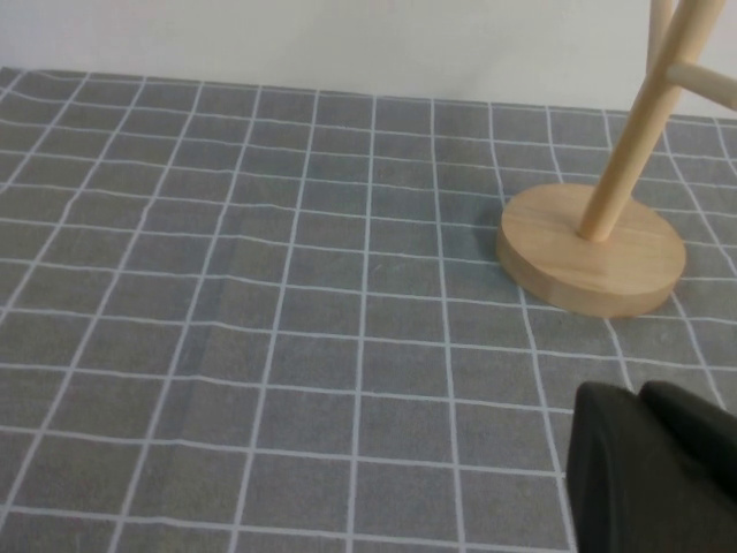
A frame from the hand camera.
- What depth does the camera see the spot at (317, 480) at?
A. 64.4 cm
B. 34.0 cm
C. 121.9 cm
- B
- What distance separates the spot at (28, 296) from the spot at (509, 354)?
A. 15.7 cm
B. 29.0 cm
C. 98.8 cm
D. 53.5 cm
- B
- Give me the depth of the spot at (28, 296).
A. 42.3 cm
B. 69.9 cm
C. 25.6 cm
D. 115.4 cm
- A
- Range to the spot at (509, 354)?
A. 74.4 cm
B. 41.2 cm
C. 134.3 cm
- B
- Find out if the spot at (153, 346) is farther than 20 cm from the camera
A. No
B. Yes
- B
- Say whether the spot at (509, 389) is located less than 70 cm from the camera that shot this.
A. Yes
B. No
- A
